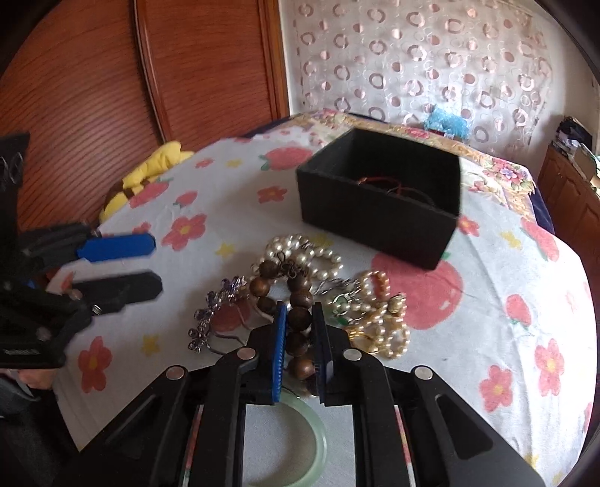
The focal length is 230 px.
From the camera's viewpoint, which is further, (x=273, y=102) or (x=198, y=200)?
(x=273, y=102)

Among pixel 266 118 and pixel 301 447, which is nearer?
pixel 301 447

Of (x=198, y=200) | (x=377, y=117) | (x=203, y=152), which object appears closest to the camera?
(x=198, y=200)

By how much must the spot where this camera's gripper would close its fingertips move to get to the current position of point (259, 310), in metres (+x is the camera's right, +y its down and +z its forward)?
(-0.028, 0.003, 0.023)

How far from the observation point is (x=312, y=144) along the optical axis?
93.2 centimetres

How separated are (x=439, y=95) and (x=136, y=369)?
7.131 ft

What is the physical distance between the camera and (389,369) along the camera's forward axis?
0.237ft

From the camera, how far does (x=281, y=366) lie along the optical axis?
0.246 ft

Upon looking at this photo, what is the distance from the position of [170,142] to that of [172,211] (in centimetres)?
45.2

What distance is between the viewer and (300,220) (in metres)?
0.217

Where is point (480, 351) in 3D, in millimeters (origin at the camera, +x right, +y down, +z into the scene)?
(128, 70, 114)

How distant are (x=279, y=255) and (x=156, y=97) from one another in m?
0.874

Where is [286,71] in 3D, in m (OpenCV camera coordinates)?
(-0.121, -1.767, 1.738)

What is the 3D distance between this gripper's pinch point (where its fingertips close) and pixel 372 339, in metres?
0.048

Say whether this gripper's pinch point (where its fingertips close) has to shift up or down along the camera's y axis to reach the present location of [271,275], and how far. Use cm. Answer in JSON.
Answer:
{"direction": "up", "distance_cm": 2.2}

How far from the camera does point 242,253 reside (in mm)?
197

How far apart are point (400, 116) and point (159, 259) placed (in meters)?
2.075

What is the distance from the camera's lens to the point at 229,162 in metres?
0.329

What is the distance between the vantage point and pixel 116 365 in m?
0.126

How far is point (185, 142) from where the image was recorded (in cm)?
79.8

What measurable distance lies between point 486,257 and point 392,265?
103 millimetres

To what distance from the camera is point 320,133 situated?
1.023 metres

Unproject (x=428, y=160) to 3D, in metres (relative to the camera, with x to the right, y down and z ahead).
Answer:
(0.140, -0.100, 0.208)

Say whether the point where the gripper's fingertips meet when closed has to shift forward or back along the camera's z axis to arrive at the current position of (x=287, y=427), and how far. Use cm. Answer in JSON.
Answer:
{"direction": "back", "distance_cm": 2.6}

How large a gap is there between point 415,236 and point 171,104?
0.954 meters

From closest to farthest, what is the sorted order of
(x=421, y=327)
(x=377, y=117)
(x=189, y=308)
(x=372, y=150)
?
(x=421, y=327), (x=189, y=308), (x=372, y=150), (x=377, y=117)
